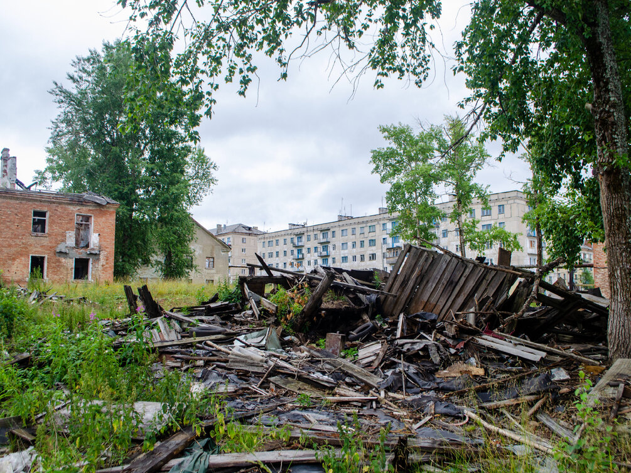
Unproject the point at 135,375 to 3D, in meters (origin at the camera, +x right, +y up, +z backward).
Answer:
(-2.10, -1.63, -4.68)

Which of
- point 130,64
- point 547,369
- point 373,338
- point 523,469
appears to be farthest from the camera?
point 373,338

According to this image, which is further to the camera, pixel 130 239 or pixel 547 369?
pixel 130 239

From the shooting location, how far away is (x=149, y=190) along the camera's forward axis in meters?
28.4

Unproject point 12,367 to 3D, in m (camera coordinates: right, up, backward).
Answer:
(-3.50, -1.51, -4.63)

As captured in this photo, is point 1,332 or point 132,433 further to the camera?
point 1,332

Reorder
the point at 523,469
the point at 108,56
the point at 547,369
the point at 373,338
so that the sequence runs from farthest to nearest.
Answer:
the point at 108,56 > the point at 373,338 > the point at 547,369 > the point at 523,469

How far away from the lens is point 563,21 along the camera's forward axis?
5.81m

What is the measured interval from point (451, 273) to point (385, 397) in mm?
3926

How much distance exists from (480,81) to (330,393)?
592 cm

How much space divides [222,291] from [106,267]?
58.7 feet

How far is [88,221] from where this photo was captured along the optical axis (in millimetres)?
25374

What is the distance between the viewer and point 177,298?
15.7 metres

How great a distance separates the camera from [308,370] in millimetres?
6114

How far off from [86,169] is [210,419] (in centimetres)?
2828

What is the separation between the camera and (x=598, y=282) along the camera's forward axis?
20211 millimetres

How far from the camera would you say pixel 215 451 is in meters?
3.55

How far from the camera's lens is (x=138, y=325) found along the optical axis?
16.0ft

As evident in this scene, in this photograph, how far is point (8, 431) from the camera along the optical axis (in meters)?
3.93

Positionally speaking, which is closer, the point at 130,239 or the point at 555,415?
the point at 555,415

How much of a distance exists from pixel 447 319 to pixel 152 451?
5663 millimetres

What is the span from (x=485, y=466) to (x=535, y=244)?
56719mm

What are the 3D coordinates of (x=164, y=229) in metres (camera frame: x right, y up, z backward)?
(-10.39, 0.48, -27.72)
